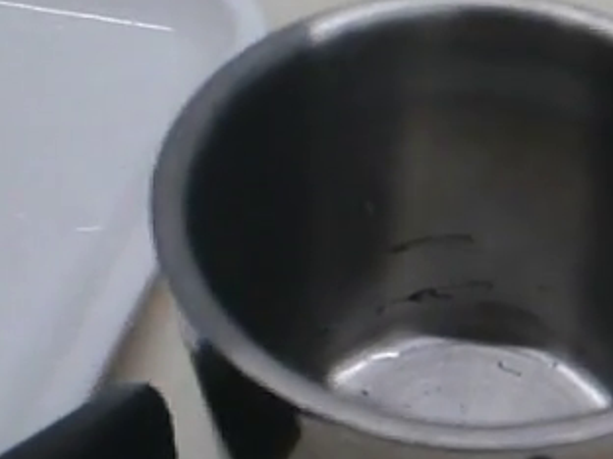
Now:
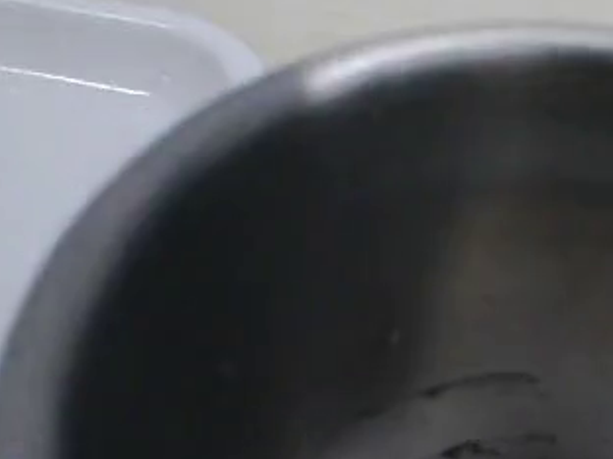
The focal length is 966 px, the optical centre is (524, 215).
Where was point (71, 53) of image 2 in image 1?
out of view
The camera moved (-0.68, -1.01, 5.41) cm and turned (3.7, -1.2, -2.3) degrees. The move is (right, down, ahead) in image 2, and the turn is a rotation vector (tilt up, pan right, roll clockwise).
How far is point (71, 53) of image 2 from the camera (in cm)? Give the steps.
Match in image 1: out of view, so can't triangulate
Depth ≈ 20.0 cm
